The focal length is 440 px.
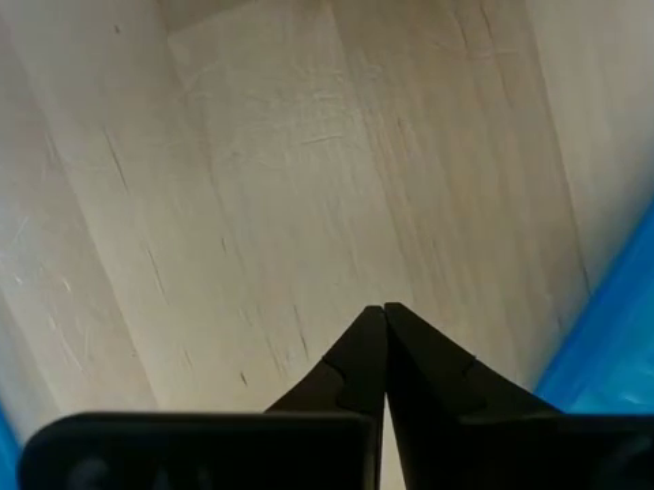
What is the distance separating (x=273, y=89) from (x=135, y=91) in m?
0.043

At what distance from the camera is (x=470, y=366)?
0.071m

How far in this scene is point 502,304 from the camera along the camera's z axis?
0.119 meters

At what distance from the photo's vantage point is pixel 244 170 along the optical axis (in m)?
0.129

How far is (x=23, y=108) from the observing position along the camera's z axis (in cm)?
14.2

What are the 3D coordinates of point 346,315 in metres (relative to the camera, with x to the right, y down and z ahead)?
(0.006, 0.021, 0.130)

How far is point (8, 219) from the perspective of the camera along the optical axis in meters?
0.150

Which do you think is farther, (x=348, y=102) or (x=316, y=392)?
(x=348, y=102)

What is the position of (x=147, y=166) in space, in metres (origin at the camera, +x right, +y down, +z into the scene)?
(-0.054, -0.024, 0.136)

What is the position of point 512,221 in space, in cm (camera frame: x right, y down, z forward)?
(5.0, -0.6, 11.5)

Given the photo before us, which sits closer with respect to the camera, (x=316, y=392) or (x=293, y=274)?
(x=316, y=392)

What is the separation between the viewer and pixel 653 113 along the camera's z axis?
0.103m

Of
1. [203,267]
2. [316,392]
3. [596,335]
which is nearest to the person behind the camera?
[316,392]

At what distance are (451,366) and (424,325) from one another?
0.063ft

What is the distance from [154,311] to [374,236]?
7.6 centimetres

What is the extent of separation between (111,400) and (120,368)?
0.014 meters

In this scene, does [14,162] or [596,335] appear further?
[14,162]

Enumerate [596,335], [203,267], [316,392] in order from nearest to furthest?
[316,392]
[596,335]
[203,267]

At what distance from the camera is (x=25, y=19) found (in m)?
0.136

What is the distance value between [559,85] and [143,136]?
0.381 feet

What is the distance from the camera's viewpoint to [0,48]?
5.48 inches

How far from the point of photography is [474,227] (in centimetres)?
11.8
